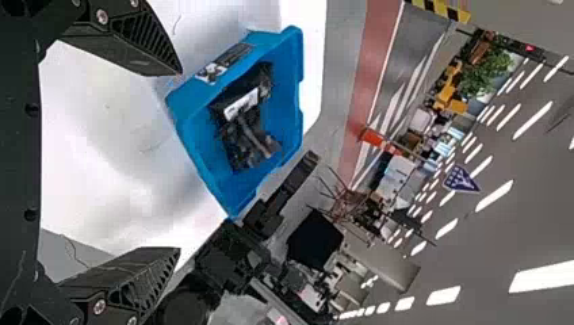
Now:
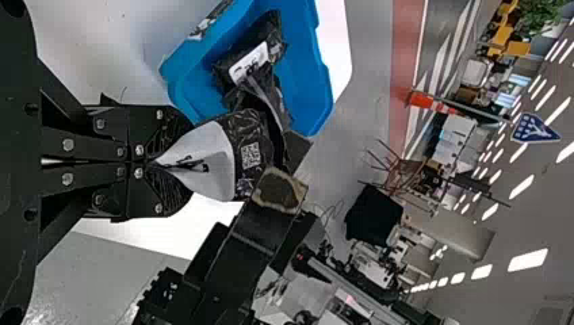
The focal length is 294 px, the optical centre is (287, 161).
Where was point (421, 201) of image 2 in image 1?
[361, 231]
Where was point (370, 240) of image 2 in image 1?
[308, 263]
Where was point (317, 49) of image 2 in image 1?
[297, 99]
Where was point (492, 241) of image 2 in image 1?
[416, 276]
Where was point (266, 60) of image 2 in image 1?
[255, 103]
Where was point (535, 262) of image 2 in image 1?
[449, 298]
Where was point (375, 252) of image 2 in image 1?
[312, 276]
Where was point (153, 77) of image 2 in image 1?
[159, 103]
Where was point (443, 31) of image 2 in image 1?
[399, 80]
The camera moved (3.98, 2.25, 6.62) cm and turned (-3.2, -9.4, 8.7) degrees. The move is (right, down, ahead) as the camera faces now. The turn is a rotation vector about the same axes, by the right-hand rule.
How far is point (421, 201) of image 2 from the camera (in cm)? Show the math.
Match in image 1: (361, 231)
Lens distortion: small
Corrected for the turn = (361, 231) rotated by (3.2, 9.4, -8.7) degrees = (423, 201)
Parallax in x = 423 - 421 = 2 px, too small to triangulate
Depth by eye: about 673.6 cm
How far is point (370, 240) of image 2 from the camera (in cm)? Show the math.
Match in image 1: (308, 263)
Lens distortion: small
Corrected for the turn = (308, 263) rotated by (3.2, 9.4, -8.7) degrees = (371, 240)
Parallax in x = 371 - 370 = 1 px, too small to triangulate
Depth by eye: about 455.9 cm
